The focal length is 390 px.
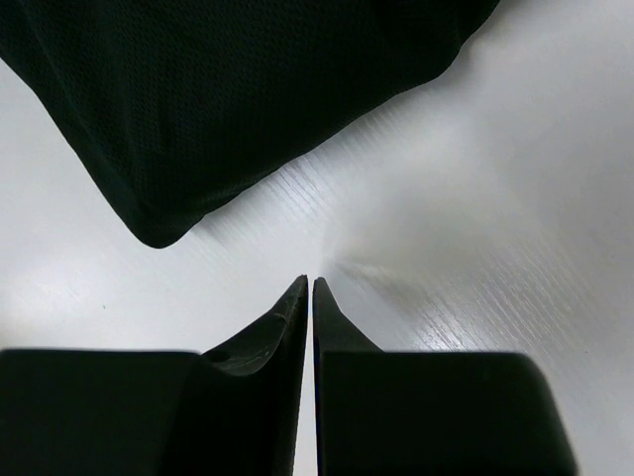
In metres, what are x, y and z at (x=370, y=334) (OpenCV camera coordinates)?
(0.021, 0.044, 0.174)

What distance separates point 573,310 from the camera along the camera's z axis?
14.0 cm

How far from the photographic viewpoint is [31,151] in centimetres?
19.3

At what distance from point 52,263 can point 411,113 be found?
0.719 feet

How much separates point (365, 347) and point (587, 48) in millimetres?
106

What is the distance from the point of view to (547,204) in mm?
129

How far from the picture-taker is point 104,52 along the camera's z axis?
0.471 ft

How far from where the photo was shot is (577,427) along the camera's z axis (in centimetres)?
15.9

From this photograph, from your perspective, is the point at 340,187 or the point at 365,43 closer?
the point at 365,43

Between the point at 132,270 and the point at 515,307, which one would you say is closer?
the point at 515,307

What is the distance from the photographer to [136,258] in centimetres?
20.1

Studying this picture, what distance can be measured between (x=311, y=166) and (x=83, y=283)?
164 mm

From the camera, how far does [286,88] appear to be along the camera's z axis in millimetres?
122

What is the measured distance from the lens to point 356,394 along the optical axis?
3.1cm

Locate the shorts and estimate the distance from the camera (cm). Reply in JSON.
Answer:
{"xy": [229, 89], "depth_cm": 12.5}

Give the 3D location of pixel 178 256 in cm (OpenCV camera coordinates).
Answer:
(-7.2, 1.0, 19.1)

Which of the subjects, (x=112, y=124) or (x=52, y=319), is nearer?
(x=112, y=124)

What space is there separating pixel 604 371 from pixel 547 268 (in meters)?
0.049
